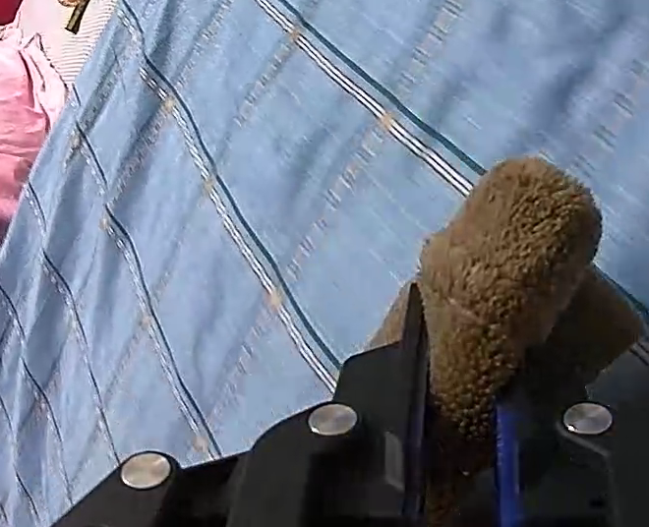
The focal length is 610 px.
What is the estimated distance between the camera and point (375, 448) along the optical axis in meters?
0.084

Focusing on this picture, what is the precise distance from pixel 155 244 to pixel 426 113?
0.939 ft

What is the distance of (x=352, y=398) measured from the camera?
3.75 inches

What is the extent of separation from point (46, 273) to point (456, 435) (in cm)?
64.9

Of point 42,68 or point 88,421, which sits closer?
point 88,421

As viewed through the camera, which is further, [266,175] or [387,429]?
[266,175]

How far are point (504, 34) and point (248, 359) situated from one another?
0.253 m

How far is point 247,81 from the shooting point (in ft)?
1.455

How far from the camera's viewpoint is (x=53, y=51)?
1551mm

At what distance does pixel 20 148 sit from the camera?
1.170m

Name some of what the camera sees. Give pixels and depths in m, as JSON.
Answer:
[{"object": "pants", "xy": [509, 265], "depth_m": 0.098}]

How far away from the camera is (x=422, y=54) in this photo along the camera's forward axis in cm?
32.0

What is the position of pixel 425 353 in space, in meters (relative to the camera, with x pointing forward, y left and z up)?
(0.105, -0.017, -0.016)

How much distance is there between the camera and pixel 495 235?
102mm

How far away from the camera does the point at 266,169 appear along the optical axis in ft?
1.339

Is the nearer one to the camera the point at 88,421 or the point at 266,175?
the point at 266,175

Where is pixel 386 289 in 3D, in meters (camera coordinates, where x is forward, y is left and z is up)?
(0.312, -0.032, -0.013)

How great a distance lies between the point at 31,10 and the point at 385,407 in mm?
2409
